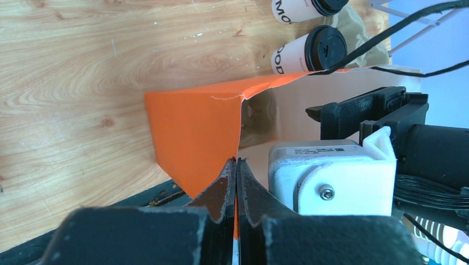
fingertips → the black lid at column 324, row 45 = 30.7 centimetres
